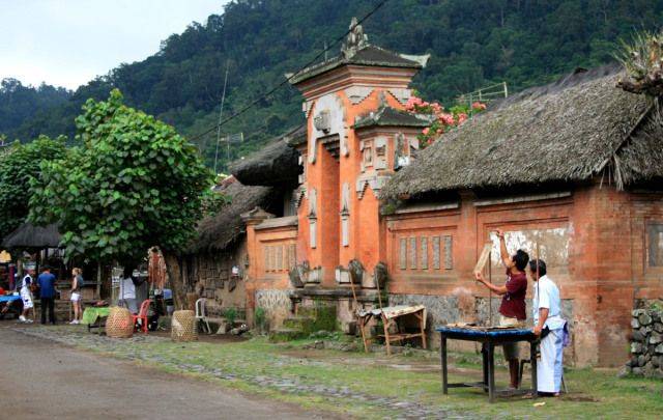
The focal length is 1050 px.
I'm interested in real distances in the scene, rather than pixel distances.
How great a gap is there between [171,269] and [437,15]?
1369 inches

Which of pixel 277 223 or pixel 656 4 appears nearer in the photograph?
pixel 277 223

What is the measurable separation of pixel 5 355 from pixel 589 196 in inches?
452

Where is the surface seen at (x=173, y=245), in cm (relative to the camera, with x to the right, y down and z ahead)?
(-416, 93, 2778)

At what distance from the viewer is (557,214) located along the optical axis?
54.6 feet

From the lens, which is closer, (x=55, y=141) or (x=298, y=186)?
(x=298, y=186)

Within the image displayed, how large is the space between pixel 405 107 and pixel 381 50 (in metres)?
1.30

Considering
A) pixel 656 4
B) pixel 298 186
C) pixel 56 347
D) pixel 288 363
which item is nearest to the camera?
pixel 288 363

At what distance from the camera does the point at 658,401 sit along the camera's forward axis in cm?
1242

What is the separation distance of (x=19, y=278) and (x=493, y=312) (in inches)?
1050

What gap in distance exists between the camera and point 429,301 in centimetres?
2011

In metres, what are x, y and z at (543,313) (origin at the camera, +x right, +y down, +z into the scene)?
(2.62, 1.28, 13.05)

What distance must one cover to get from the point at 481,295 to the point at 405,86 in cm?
567

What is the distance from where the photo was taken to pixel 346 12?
63656mm

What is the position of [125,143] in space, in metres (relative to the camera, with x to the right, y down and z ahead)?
(-5.14, -1.66, 26.36)

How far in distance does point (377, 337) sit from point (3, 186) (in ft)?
70.3

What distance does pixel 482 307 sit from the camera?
60.7 ft

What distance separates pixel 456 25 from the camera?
2324 inches

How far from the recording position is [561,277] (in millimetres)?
16562

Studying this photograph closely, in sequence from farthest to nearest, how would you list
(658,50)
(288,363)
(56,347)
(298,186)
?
1. (298,186)
2. (56,347)
3. (288,363)
4. (658,50)

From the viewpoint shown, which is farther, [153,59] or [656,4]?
[153,59]

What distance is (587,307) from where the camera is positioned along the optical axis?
15.8 meters

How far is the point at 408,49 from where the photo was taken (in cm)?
5888
